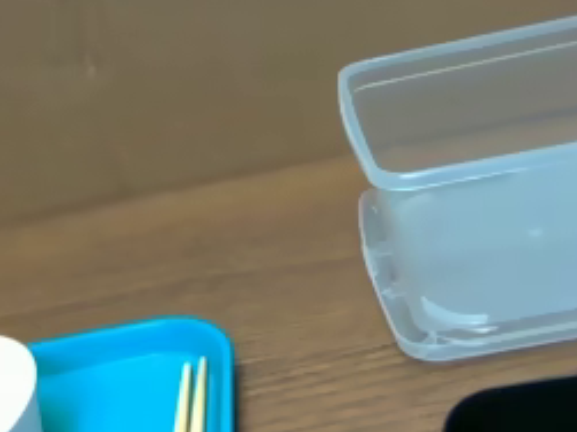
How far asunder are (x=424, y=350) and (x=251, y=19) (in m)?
0.313

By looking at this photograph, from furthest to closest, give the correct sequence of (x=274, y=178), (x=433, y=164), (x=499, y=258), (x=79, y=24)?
(x=274, y=178) > (x=79, y=24) > (x=433, y=164) > (x=499, y=258)

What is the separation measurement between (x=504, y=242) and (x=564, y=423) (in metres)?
0.096

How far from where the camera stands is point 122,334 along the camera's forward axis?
1.427ft

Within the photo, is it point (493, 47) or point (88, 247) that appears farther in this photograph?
point (88, 247)

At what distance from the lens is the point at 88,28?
57.9cm

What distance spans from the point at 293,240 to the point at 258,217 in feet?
0.173

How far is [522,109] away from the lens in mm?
507

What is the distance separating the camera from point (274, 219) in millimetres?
562

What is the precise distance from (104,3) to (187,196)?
171 millimetres

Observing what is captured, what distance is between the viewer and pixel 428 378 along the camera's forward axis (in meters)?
0.380

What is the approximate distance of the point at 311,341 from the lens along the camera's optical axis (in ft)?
1.387

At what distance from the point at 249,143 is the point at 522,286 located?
1.009ft

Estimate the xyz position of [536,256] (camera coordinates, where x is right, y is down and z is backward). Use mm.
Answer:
(122, 20, -374)

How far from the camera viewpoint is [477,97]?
49.8 centimetres

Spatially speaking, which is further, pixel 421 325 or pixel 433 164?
pixel 433 164

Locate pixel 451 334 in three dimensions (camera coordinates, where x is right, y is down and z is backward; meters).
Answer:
(0.085, 0.062, -0.397)

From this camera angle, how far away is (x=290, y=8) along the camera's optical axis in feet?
1.905

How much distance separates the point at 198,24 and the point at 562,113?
27.8 cm

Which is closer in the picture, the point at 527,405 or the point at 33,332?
the point at 527,405

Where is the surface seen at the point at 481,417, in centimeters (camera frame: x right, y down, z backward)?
(7.6, 7.9, -30.0)

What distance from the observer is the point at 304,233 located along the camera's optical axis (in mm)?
535

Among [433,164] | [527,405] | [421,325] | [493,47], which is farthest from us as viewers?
[433,164]
